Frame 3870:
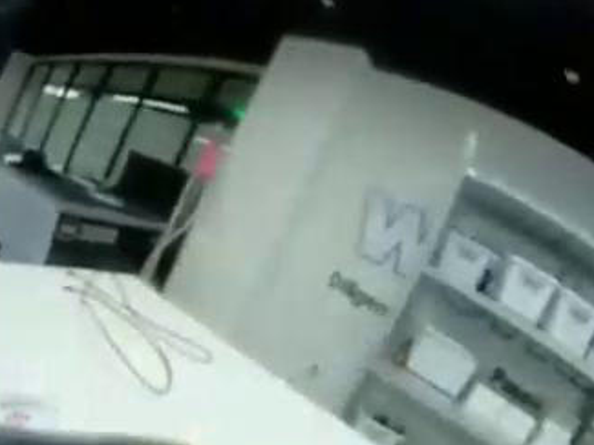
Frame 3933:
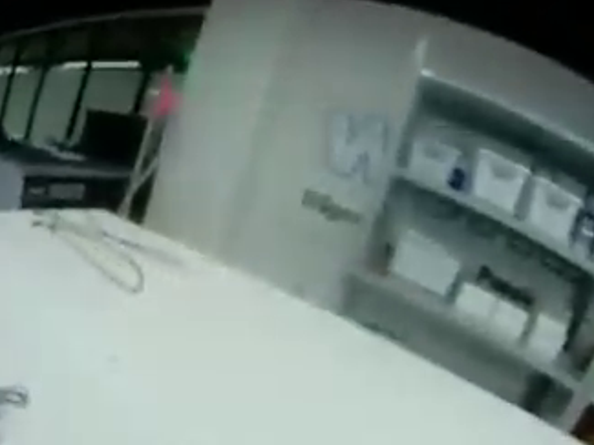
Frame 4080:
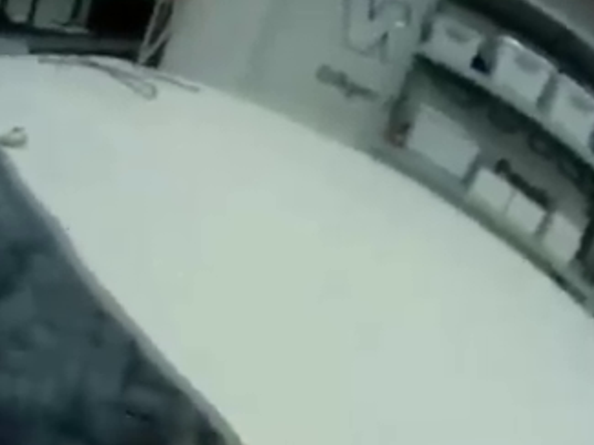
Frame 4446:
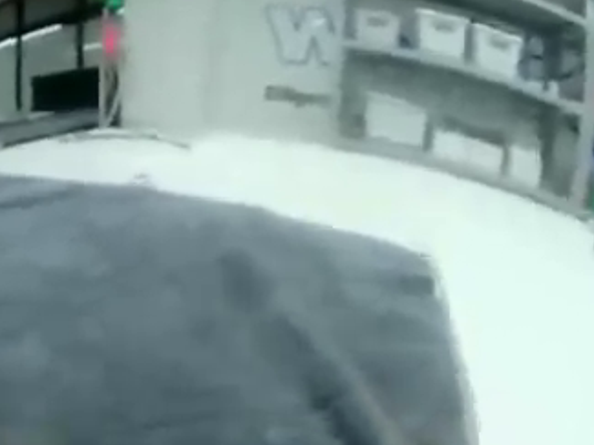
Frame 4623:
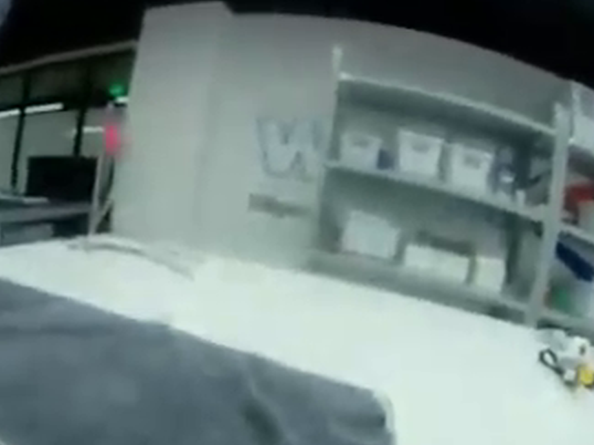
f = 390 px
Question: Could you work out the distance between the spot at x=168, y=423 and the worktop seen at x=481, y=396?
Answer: 0.47 meters

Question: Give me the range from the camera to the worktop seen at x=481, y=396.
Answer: 0.51 meters

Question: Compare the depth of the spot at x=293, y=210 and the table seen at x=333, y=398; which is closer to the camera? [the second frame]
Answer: the table seen at x=333, y=398

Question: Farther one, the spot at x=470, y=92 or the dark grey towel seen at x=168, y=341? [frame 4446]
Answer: the spot at x=470, y=92

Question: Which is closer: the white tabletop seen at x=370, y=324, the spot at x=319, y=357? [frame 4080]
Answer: the spot at x=319, y=357

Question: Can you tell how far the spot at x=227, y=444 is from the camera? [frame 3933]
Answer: 0.35 meters

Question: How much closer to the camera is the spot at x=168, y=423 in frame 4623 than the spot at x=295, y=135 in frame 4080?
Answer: 0.44 meters

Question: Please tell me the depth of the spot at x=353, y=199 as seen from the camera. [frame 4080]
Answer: 0.49 meters

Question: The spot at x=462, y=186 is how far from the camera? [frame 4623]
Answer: 2.20 meters

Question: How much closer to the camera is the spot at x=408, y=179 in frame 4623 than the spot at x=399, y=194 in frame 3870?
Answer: 0.43 meters

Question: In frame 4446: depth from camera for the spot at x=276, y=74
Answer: 2.73 meters

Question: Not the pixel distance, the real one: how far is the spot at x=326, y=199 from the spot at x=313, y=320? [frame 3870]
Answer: 0.86 meters

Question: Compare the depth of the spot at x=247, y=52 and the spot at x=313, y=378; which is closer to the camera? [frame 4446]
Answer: the spot at x=313, y=378

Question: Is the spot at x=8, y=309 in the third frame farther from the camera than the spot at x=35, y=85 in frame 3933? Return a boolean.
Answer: false

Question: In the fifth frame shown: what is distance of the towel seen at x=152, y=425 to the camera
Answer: 0.29 meters

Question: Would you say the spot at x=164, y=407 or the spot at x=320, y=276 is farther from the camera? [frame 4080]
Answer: the spot at x=320, y=276

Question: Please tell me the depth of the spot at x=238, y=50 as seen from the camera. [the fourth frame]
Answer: 2.71 meters

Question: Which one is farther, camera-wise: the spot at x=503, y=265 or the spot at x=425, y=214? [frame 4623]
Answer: the spot at x=425, y=214

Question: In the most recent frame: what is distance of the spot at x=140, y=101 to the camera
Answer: 2.94 meters

